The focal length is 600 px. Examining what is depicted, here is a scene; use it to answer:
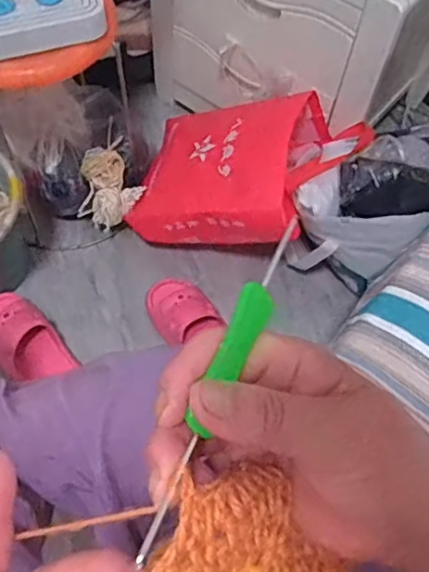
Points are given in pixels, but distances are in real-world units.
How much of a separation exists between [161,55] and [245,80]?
0.257m

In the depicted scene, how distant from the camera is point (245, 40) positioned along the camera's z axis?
114.0 centimetres

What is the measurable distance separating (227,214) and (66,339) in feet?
1.243

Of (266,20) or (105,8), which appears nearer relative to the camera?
(105,8)

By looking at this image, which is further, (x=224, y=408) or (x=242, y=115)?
(x=242, y=115)

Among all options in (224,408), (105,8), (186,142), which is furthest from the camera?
(186,142)

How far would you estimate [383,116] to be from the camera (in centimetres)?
144.9

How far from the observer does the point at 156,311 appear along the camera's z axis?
1103 millimetres

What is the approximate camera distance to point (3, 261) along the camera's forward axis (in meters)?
1.164

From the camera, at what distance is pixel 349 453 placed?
215 millimetres

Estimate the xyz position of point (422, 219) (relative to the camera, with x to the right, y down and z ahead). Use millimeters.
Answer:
(334, -108, 973)

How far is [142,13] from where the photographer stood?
4.319 ft

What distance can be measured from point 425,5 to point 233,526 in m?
1.367

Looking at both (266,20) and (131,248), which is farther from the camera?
(131,248)

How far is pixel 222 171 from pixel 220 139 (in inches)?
2.80

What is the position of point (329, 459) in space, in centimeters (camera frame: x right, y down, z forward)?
(4.0, 6.1, 21.2)

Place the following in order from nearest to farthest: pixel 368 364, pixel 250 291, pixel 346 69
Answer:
pixel 250 291 → pixel 368 364 → pixel 346 69

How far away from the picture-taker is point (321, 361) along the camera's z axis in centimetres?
24.0

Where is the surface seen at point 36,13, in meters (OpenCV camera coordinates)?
(-0.265, -0.405, 0.868)

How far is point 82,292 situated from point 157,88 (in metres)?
0.564

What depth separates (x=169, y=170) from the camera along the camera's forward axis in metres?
1.154

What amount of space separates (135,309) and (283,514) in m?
0.922

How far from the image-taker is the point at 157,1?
1.245 m
